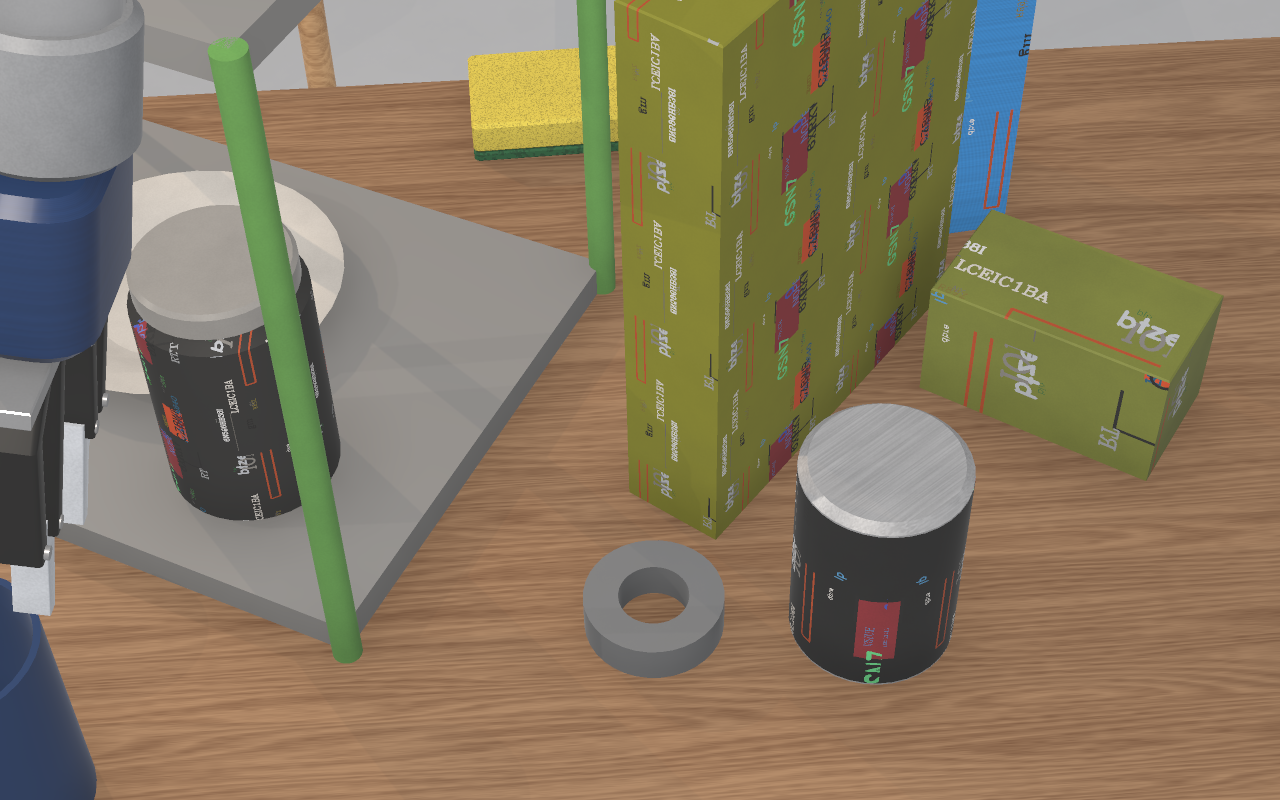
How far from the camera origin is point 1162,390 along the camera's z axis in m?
0.953

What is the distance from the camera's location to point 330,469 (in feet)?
3.195

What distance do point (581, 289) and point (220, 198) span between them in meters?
0.203

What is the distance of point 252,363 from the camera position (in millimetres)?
891

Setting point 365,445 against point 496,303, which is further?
point 496,303

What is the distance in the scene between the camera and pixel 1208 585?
3.131 feet

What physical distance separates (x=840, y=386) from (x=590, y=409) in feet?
0.409

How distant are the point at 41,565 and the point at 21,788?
0.243 metres

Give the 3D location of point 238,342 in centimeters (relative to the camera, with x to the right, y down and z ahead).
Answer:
(-17.1, -2.4, 88.4)

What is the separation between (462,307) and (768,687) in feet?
0.888

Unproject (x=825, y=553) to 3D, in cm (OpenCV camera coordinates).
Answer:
(7.7, 6.4, 86.5)

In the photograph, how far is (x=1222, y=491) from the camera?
3.258 feet

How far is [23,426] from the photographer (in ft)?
1.889

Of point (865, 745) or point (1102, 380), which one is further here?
point (1102, 380)

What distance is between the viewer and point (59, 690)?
2.746ft

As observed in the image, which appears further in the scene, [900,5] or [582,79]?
[582,79]

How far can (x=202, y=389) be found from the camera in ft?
2.944

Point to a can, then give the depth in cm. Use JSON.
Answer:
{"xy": [879, 541], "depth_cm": 84.3}

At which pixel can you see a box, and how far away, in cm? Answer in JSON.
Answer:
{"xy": [1068, 342], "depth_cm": 96.6}
